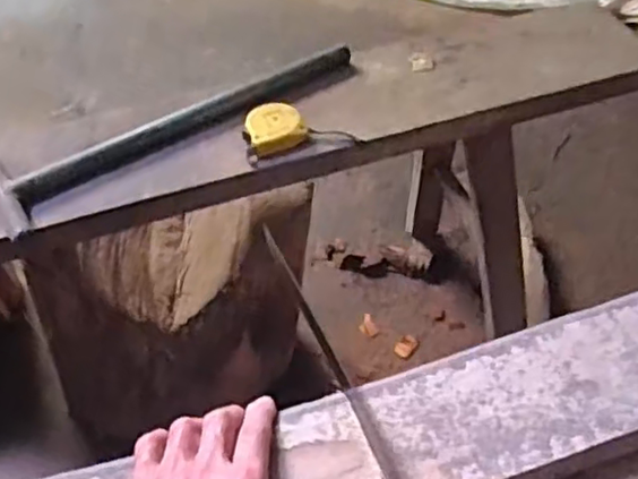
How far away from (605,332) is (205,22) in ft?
5.230

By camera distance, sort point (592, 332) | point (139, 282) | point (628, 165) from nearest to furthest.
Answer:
point (592, 332)
point (139, 282)
point (628, 165)

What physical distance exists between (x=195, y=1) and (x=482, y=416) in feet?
5.630

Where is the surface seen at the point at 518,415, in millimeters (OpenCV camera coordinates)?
(136, 120, 505)

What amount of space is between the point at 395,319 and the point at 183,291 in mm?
420

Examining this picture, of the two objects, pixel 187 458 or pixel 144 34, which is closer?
pixel 187 458

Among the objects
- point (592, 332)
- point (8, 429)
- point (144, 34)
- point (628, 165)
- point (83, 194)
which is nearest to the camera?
point (592, 332)

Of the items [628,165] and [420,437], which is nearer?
[420,437]

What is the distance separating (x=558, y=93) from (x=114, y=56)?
4.136 feet

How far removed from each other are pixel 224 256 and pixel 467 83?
334 millimetres

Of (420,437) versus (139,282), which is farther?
(139,282)

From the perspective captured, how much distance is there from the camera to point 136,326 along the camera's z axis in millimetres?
858

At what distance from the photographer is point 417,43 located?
88.4cm

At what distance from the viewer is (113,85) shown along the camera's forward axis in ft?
5.468

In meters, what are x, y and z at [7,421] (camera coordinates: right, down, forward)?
(-0.542, 0.317, 1.242)

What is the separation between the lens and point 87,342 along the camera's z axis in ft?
2.920

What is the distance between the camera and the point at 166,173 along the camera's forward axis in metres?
0.726

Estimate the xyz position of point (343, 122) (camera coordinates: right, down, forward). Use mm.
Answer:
(25, -122, 781)

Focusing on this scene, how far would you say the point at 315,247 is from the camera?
4.363 feet

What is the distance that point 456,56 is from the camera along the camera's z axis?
0.845m

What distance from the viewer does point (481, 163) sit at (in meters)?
0.858

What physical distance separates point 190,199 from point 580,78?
438 mm

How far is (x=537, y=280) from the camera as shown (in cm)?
115.0
